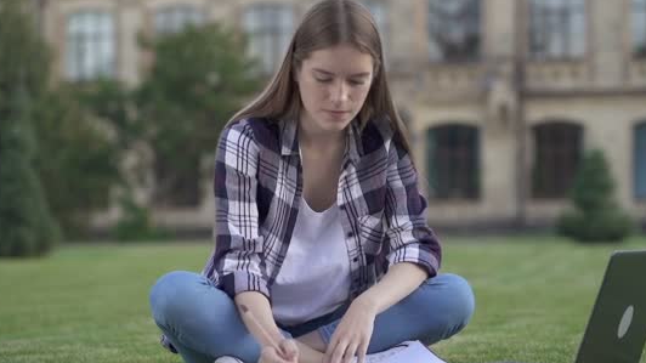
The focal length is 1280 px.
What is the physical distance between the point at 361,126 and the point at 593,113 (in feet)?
92.3

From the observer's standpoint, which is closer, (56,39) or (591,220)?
(591,220)

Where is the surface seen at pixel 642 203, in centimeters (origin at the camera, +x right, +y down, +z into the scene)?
(799, 55, 3184)

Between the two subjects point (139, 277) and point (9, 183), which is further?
point (9, 183)

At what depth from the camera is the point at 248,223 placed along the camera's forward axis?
475 cm

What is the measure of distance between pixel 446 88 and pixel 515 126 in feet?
6.58

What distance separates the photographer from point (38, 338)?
7.57 m

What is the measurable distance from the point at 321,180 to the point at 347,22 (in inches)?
29.5

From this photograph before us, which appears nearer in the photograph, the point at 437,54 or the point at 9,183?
the point at 9,183

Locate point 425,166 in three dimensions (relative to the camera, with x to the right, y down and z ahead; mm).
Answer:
(2612, -371, 32483)

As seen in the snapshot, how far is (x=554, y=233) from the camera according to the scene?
31.2 metres

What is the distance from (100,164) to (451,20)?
9551mm

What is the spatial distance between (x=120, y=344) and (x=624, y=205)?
86.2 ft

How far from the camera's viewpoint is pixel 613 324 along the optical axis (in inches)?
177

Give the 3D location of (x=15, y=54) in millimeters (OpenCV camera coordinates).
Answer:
(-5617, -2327, 23336)

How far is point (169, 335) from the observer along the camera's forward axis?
5.01 meters

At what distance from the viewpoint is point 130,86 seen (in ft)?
112

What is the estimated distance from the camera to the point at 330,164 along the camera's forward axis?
16.5 ft

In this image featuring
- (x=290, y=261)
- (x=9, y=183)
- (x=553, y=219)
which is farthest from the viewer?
(x=553, y=219)

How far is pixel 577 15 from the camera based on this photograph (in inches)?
1272

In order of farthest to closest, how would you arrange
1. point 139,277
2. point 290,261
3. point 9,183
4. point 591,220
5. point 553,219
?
1. point 553,219
2. point 591,220
3. point 9,183
4. point 139,277
5. point 290,261

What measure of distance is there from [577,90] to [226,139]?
28348 millimetres

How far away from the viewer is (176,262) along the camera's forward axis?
18.1m
